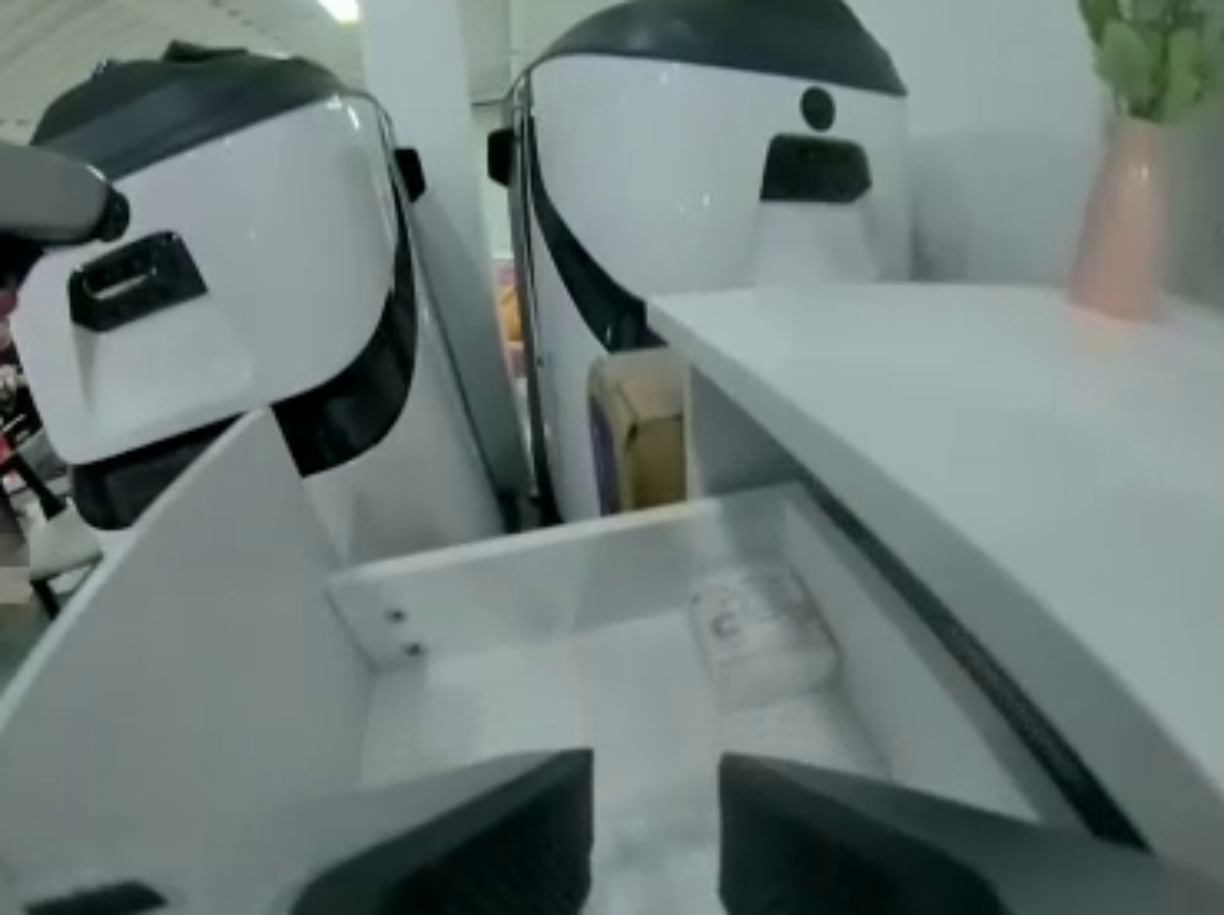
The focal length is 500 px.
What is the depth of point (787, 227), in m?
0.54
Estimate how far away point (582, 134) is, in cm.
50.4
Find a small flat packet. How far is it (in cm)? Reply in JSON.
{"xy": [764, 634], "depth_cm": 26.3}
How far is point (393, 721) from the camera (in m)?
0.27
